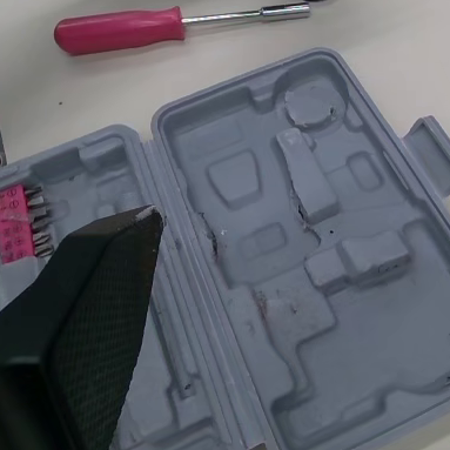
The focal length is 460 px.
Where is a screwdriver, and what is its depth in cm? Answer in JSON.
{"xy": [132, 28], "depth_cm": 29.8}
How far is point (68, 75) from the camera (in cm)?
30.2
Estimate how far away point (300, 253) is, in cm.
22.5
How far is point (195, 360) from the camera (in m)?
0.196
